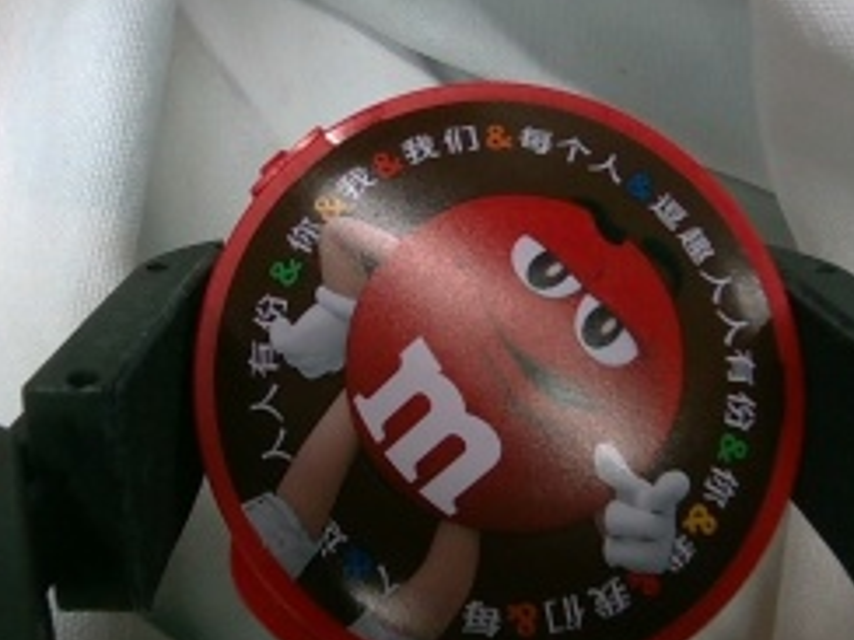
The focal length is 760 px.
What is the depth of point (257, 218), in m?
0.07
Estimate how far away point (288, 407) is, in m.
0.07
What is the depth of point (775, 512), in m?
0.07
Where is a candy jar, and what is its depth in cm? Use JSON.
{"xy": [498, 382], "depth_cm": 7.6}
